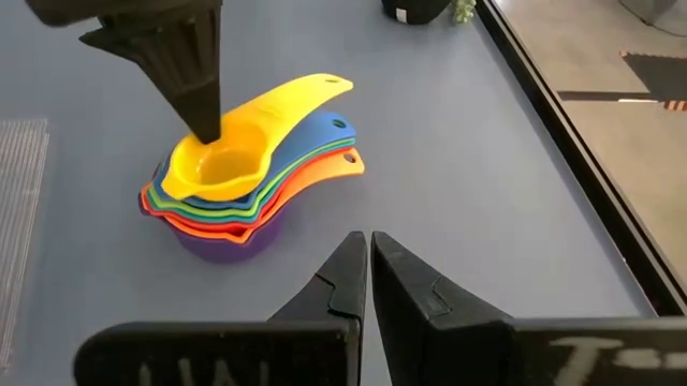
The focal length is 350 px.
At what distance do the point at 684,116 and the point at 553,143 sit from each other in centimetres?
230.2

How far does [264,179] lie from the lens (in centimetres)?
20.6

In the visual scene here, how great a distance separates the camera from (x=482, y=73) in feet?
1.383

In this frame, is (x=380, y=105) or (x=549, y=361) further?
(x=380, y=105)

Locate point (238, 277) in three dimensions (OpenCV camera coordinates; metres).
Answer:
(-0.071, 0.060, 0.244)

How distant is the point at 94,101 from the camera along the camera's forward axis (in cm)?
31.2

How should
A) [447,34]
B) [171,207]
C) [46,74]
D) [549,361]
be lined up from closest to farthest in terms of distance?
[549,361] → [171,207] → [46,74] → [447,34]

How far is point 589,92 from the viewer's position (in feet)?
6.289

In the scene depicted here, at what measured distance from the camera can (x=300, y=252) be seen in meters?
0.261

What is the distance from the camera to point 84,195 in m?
0.260

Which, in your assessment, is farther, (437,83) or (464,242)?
(437,83)

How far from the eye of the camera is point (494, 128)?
371 mm

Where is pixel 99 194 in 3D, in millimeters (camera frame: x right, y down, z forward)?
(-183, 2, 263)

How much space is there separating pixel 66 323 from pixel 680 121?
8.711 feet

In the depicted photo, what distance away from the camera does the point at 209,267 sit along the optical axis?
0.245m

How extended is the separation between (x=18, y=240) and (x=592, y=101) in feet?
7.679

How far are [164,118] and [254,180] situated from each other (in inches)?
7.01
